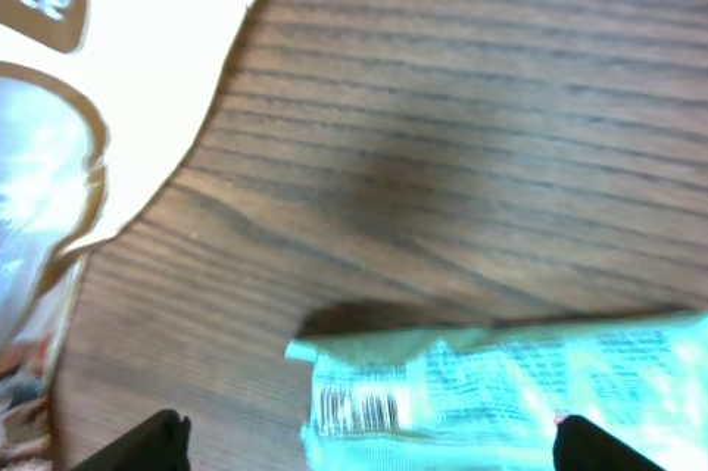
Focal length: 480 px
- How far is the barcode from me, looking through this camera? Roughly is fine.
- 14 cm
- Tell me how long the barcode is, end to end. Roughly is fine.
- 2 cm
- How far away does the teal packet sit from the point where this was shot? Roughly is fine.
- 13 cm
